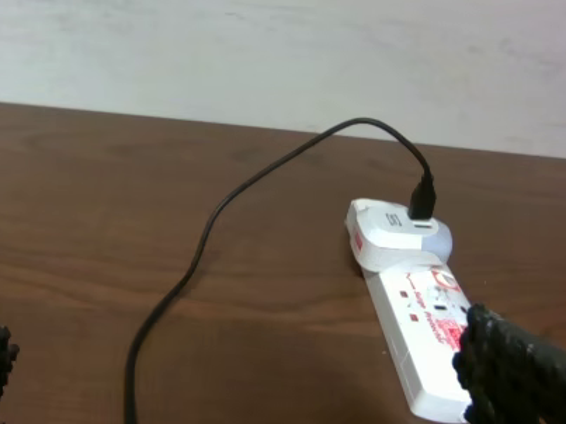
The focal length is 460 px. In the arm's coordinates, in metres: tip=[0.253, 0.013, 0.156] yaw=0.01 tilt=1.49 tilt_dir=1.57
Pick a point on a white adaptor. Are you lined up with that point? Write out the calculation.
White adaptor: at (400, 244)
Where the gripper would land if lowered vertically: below the image
Gap right in the image ≈ 0.137 m
Gap up in the image ≈ 0.204 m
Image right, in the arm's axes = (cos(yaw), sin(yaw)) = (cos(0.01), sin(0.01)) = (1.000, 0.010)
Image up, in the arm's axes = (-sin(yaw), cos(yaw)) = (-0.010, 1.000)
Move = gap right · image right + gap up · image up = 0.137 · (1.000, 0.010) + 0.204 · (-0.010, 1.000) = (0.135, 0.205) m
Goal = tip + move = (0.253, 0.013) + (0.135, 0.205) = (0.388, 0.218) m
Distance to move = √(0.135² + 0.205²) = 0.245 m
Lined up (within 0.02 m)? 0.245 ≥ 0.02, so no
